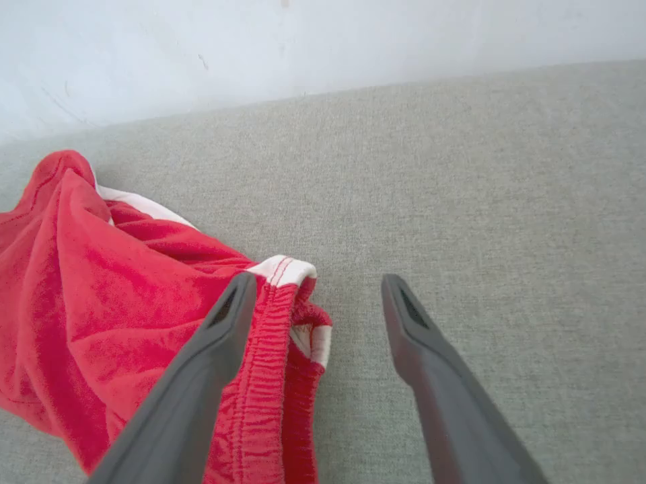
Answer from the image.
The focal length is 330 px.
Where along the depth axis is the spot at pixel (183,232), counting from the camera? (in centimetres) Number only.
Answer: 22.1
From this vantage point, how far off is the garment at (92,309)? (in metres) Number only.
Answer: 0.173
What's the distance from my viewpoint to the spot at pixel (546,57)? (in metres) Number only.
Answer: 0.392
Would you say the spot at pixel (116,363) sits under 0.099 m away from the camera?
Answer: No
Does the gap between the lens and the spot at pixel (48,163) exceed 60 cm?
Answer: No
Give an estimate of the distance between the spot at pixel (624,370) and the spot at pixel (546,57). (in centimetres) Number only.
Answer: 39.4
